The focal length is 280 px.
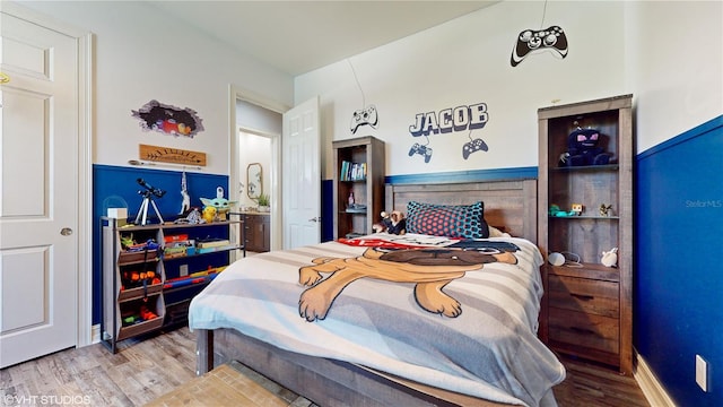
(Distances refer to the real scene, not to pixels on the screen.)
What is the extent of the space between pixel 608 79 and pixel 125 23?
3906 mm

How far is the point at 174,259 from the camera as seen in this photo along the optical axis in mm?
2559

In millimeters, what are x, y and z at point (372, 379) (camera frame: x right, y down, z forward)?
(34, 552, 891)

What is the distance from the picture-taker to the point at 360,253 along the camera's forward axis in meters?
1.56

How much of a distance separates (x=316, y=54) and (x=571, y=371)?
3.76 metres

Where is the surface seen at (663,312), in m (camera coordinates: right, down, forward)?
(1.58, 0.57, 1.48)

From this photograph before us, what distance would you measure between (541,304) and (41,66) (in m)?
3.98

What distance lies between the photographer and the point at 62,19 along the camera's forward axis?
2.08m

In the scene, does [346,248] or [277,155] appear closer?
[346,248]

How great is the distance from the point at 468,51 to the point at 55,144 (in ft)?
11.3

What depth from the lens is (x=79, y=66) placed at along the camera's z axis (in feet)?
7.09

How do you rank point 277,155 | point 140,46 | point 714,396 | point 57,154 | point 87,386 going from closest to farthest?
point 714,396
point 87,386
point 57,154
point 140,46
point 277,155

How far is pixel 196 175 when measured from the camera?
9.44 ft

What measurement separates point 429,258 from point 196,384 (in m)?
1.11

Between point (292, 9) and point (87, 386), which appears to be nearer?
point (87, 386)

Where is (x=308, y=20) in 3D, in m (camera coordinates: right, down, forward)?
(-0.51, -1.76, 2.74)

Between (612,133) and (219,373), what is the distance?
9.49 ft

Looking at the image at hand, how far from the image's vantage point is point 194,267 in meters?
2.88

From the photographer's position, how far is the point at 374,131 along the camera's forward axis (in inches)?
129

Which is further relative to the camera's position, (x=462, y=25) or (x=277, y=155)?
(x=277, y=155)

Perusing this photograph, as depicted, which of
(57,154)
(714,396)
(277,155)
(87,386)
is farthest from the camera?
(277,155)

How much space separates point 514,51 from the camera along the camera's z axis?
246 cm

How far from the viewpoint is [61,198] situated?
2.09 metres
